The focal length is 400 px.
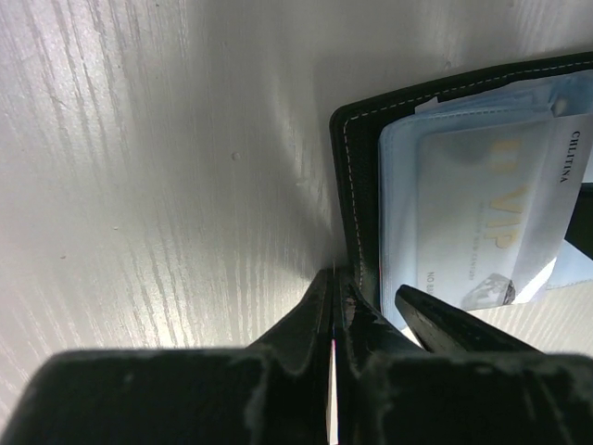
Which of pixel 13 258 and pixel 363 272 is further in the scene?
pixel 363 272

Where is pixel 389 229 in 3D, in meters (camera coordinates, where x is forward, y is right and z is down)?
(0.131, 0.031, 0.002)

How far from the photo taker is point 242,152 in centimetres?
11.3

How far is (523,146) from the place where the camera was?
0.382ft

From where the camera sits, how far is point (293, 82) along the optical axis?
0.343 feet

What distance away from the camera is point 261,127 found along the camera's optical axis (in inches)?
4.33

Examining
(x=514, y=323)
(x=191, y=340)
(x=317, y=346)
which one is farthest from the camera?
(x=514, y=323)

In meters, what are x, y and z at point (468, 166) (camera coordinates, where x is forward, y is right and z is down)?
(0.120, 0.054, -0.017)

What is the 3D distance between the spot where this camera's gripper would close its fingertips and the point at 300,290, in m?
0.014

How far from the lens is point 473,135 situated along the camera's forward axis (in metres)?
0.114

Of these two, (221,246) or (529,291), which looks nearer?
(221,246)

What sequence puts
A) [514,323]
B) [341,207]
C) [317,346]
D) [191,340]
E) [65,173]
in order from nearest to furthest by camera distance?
[317,346] < [65,173] < [341,207] < [191,340] < [514,323]

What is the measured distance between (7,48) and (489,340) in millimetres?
123

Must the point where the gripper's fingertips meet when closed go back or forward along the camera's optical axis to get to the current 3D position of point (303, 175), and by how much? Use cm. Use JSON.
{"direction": "back", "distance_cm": 2.7}

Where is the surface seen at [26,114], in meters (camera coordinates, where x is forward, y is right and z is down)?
(0.097, -0.061, -0.025)

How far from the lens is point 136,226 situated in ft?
0.394

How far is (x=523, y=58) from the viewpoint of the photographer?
0.371 feet

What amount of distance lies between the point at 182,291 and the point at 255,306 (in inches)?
1.05

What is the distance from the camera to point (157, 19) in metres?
0.091

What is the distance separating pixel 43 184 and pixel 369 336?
8.9cm

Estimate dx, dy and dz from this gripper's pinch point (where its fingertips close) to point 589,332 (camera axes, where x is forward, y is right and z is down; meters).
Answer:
(0.078, 0.166, 0.049)

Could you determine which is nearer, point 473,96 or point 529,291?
point 473,96

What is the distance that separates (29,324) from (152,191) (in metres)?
0.061

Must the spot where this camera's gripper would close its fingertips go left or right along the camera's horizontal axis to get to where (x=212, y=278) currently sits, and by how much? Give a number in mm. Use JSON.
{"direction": "left", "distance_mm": 42}

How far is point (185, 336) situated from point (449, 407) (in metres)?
0.135

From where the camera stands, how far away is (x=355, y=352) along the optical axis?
7.3 cm

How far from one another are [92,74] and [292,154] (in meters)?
0.051
